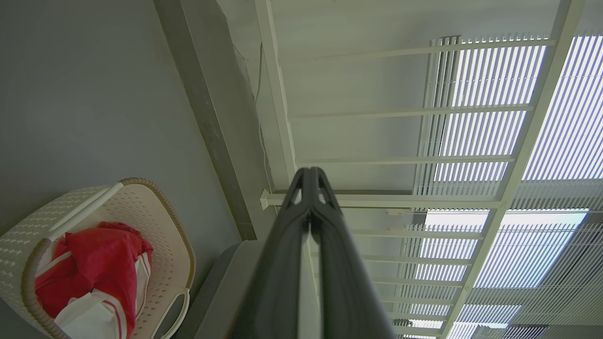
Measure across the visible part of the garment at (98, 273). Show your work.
Physical size ≈ 15.5 cm
Edges: (52, 260), (145, 288)
Apparent size = √((145 - 52)² + (288 - 260)²) = 97 px
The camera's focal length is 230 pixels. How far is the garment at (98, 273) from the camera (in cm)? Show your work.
Distance from the camera = focal length × physical size / apparent size = 230 × 15.5 / 97 = 36.8 cm
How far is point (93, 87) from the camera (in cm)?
43.1
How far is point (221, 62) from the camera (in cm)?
75.7
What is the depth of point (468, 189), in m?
0.950
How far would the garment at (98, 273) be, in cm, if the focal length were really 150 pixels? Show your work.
Distance from the camera = focal length × physical size / apparent size = 150 × 15.5 / 97 = 24.0 cm
